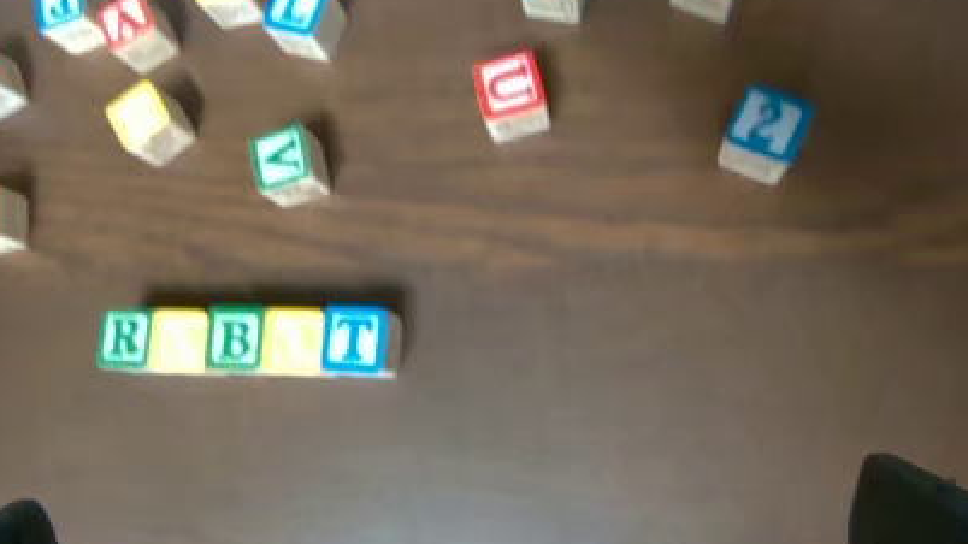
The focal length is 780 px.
If the image is given a quarter turn clockwise, would the blue block near 769,126 end up below or above the green block near 234,343?
Answer: below
If this photo were flipped upside down, would the blue block near 769,126 appear below the green block near 234,343?
Answer: yes
Sweeping a sheet leftward across the whole view, which ends up covered first: the blue block near 769,126 or the green block near 234,343?
Answer: the blue block
